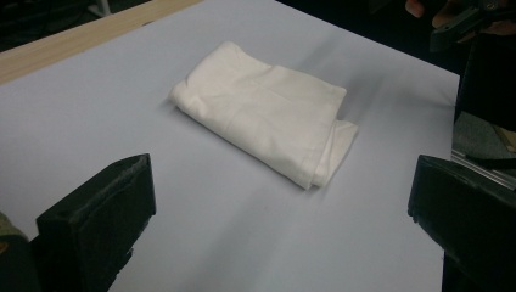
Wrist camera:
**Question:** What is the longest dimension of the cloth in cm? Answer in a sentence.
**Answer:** That's around 21.0 centimeters.

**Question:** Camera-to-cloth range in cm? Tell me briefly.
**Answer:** Roughly 30.2 centimeters from the viewpoint.

